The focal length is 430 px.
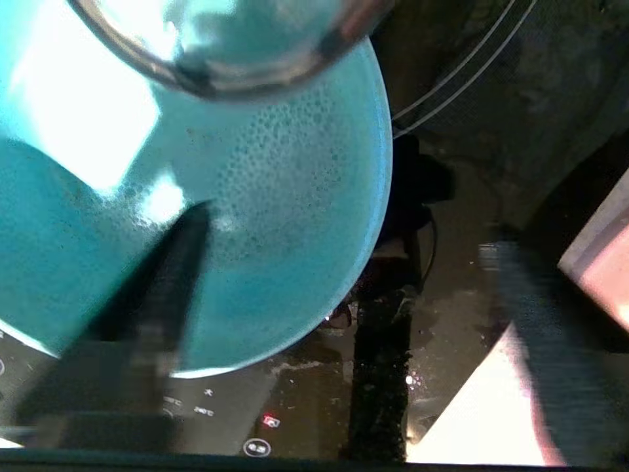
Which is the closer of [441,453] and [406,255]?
[406,255]

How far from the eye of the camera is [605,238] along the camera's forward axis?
159mm

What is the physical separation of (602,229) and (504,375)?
7.6 centimetres

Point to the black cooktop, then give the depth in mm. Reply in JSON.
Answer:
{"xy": [480, 131], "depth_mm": 145}

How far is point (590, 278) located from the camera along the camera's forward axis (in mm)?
160

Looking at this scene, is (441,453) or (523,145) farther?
(441,453)

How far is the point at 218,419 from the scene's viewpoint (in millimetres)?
187

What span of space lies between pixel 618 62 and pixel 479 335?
0.110 meters

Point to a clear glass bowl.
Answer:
[230, 45]

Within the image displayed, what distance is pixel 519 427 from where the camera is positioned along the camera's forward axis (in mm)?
204

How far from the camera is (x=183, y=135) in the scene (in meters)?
0.134

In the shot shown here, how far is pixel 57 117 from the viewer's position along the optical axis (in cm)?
13.1

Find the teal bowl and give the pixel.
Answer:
(87, 196)

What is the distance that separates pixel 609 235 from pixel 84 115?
0.607 feet

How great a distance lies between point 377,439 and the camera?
0.653 feet

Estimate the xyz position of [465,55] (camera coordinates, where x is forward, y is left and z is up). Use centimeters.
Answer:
(13.6, -4.7, 5.7)

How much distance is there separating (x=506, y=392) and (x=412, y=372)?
48mm

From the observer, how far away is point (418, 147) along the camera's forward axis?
147 mm

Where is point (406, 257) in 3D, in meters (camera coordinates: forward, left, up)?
(0.163, -0.035, -0.008)
